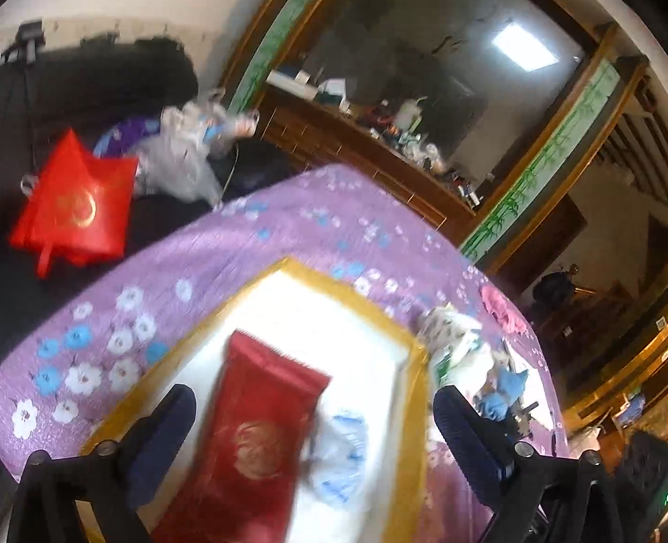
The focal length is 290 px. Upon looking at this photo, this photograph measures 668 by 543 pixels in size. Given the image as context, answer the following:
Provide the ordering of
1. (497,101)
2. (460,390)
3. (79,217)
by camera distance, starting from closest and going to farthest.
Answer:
(460,390), (79,217), (497,101)

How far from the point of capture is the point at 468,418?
80mm

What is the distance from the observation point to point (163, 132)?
0.775 m

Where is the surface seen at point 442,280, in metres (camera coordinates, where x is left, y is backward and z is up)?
(-0.234, -0.594, -0.015)

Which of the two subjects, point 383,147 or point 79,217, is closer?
point 79,217

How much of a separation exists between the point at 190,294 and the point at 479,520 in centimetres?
39.3

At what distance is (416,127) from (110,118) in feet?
4.442

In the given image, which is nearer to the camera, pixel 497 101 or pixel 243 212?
pixel 243 212

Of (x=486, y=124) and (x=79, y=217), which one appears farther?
(x=486, y=124)

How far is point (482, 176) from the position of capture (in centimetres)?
132.1

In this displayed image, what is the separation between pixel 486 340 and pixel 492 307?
0.650 feet

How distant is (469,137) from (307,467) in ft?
5.080

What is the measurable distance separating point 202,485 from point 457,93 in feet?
5.340

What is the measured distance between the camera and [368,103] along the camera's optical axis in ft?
4.264

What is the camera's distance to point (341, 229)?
0.487m

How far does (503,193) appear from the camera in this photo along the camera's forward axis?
119.2 centimetres

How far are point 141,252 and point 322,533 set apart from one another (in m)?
0.283

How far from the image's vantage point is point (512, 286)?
407.8cm

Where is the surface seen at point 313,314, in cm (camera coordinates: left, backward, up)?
(2.1, -29.8, -4.5)

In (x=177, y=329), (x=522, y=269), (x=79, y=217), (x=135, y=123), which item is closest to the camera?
(x=177, y=329)

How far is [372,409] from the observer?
25.2 cm

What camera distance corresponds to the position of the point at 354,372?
272mm

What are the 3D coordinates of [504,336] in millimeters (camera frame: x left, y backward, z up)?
(-421, -607, -146)
